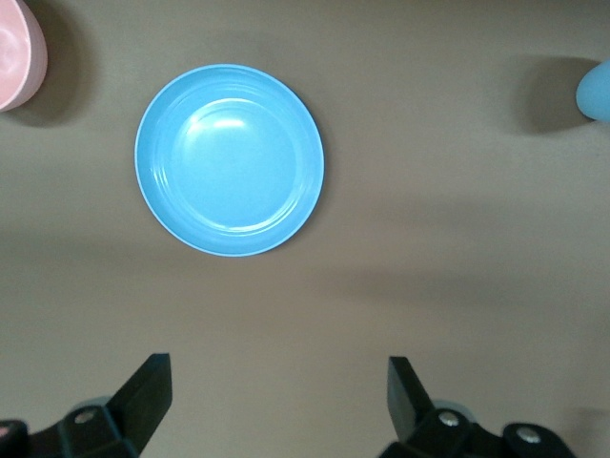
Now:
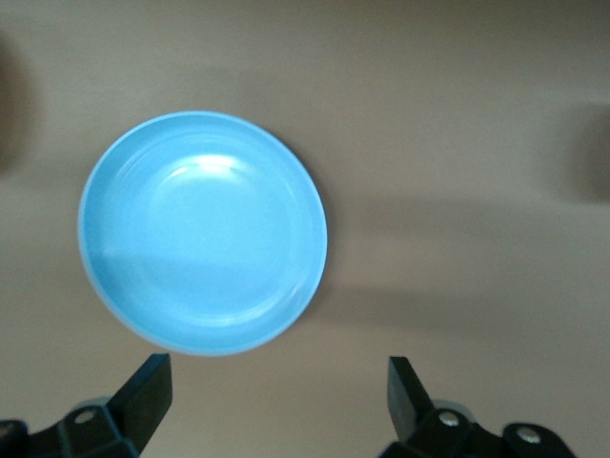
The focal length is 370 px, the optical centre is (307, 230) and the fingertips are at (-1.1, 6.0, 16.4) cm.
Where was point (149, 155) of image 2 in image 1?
[186, 101]
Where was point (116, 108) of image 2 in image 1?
[159, 65]
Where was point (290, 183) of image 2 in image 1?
[296, 123]
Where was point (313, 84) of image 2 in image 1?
[311, 43]
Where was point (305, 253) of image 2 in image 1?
[307, 175]
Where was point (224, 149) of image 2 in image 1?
[244, 96]
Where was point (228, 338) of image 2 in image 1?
[247, 245]
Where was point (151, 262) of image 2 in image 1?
[187, 188]
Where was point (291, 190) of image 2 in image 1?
[296, 128]
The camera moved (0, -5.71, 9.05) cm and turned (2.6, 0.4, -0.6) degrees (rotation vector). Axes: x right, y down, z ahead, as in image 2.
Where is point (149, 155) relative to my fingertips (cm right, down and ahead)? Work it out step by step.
Same point in image 1: (186, 101)
Lens distortion: small
Without the rotation = (186, 101) rotated by (-2.6, -0.4, 0.6) degrees = (186, 118)
Shift in x = 186 - 149 = 37 px
Pixels from centre = 186 - 307 = -121 px
Depth = (focal length * move right - pixels from centre * move ahead) / shift = (370 * 0 - (-121) * 9.05) / 37 = (0 - (-1095.05)) / 37 = 1095.05 / 37 = 29.6 cm
Right of the camera = (x - centre x) * depth / focal length = (149 - 307) * 29.6 / 370 = -12.6 cm
Down from the camera = (y - centre y) * depth / focal length = (155 - 230) * 29.6 / 370 = -6.0 cm
Offset = (right, down, depth) - fingertips = (-12.6, -6.0, 29.6) - (-1.1, 6.0, 16.4) = (-11.5, -12.0, 13.2) cm
Between the fingers? no
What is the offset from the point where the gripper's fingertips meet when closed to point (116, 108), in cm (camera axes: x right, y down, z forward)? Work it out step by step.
Same point in image 1: (159, 65)
Lens distortion: small
Without the rotation = (159, 65) rotated by (-2.6, -0.4, 0.6) degrees = (160, 83)
Shift in x = 160 - 116 = 44 px
Pixels from centre = 160 - 307 = -147 px
Depth = (focal length * move right - pixels from centre * move ahead) / shift = (370 * 0 - (-147) * 9.05) / 44 = (0 - (-1330.35)) / 44 = 1330.35 / 44 = 30.2 cm
Right of the camera ≈ -15.7 cm
Down from the camera ≈ -10.1 cm
Offset = (right, down, depth) - fingertips = (-15.7, -10.1, 30.2) - (-1.1, 6.0, 16.4) = (-14.6, -16.1, 13.8) cm
Between the fingers? no
